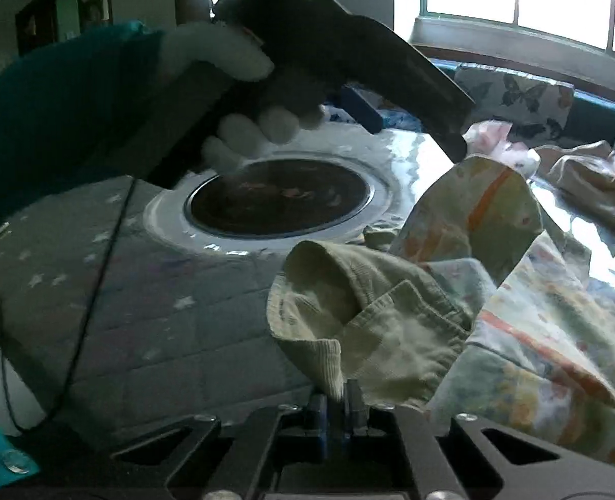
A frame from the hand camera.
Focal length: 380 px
Is the spot at (493, 251) or is the spot at (187, 391) the farther one from the camera? Answer: The spot at (493, 251)
Quick one: depth of the spot at (203, 57)? Answer: About 17 centimeters
Tell me: the spot at (166, 40) or the spot at (554, 453), which is nearer the camera? Answer: The spot at (554, 453)
The spot at (296, 397) closer than 30 centimeters to the lens? (Y/N) Answer: Y
Along the viewing direction, how far away is the spot at (403, 182)? Answer: About 48 centimeters
Determine the distance from the spot at (403, 182) to the spot at (554, 453). Answer: About 45 centimeters
